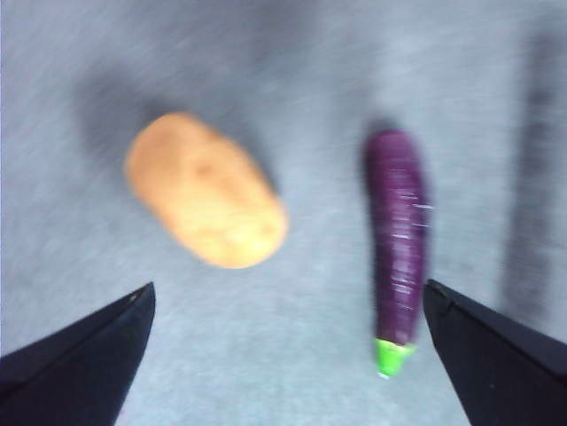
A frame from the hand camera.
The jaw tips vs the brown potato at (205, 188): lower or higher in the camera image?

Lower

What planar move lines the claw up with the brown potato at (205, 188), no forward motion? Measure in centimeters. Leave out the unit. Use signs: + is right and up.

(-4.1, 1.5)

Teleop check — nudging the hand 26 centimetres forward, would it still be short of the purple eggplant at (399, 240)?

No

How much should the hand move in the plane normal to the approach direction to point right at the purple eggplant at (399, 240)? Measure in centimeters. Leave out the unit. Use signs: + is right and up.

(7.1, -3.7)

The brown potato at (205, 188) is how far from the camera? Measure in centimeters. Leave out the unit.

19.5

